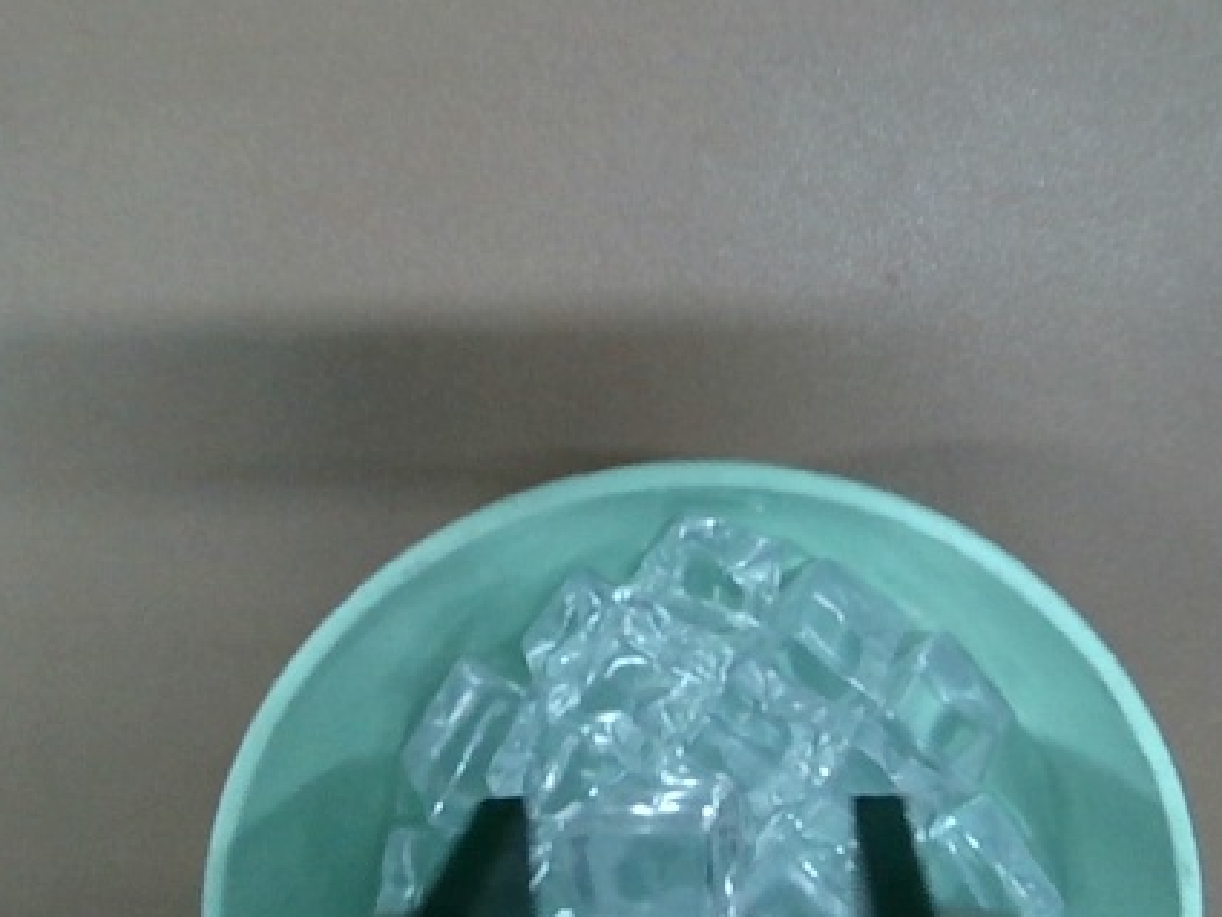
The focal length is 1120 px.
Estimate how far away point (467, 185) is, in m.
0.187
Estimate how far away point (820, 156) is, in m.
0.188
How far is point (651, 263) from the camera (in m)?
0.190
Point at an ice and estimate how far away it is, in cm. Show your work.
Pixel: (472, 711)
Opposite edges: (425, 805), (497, 674)
Apparent span = sqrt((497 - 425)**2 + (805 - 674)**2) = 149 px
True span ~ 2.5 cm
Depth = focal length * true span / apparent span = 1120 * 2.5 / 149 = 18.8 cm
